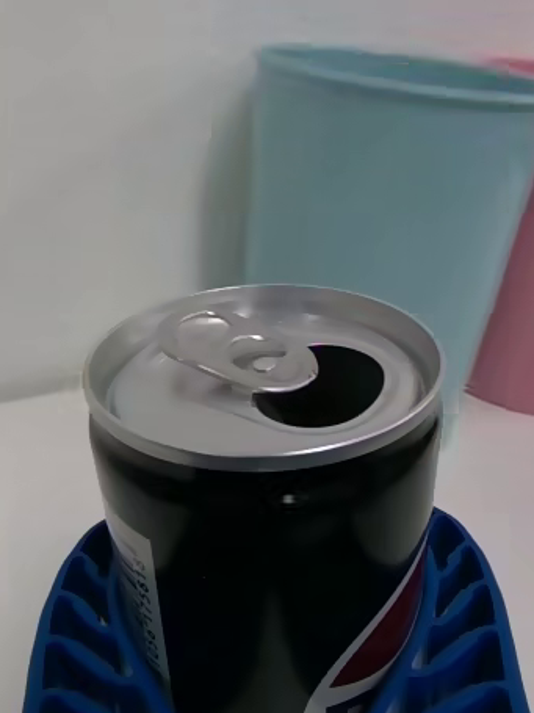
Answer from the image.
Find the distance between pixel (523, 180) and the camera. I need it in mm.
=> approximately 297 millimeters
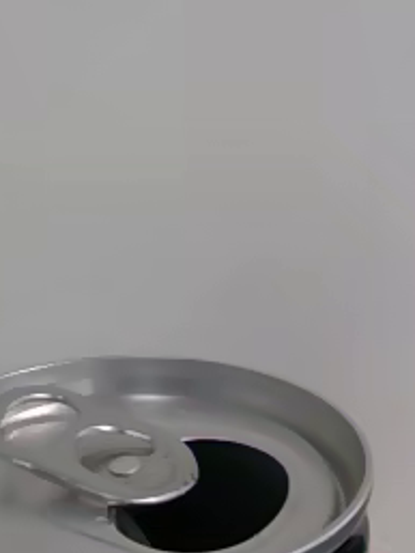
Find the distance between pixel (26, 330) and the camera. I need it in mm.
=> approximately 329 millimeters
